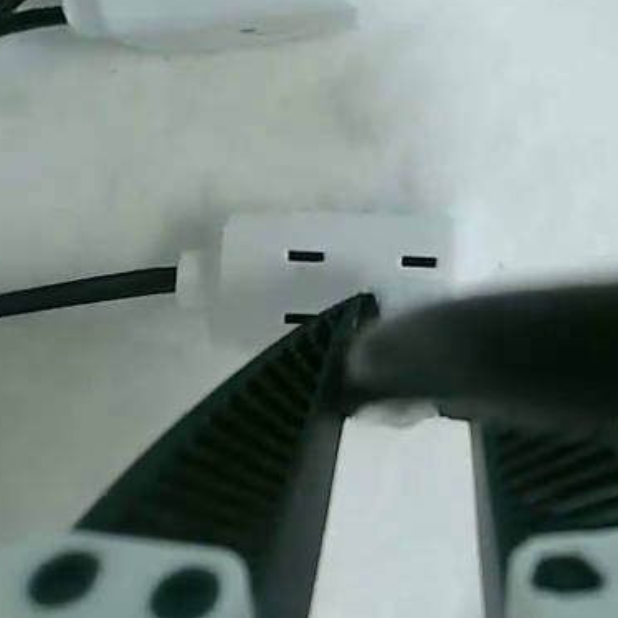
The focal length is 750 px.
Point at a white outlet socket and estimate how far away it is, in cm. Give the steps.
Pixel: (331, 273)
Edge pixels: (177, 280), (450, 280)
Apparent size = 450 - 177 = 273 px
Actual size ≈ 5.7 cm
Depth = focal length · actual size / apparent size = 750 · 5.7 / 273 = 15.7 cm
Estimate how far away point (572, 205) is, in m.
0.167
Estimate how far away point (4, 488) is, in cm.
15.4
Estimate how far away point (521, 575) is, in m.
0.073
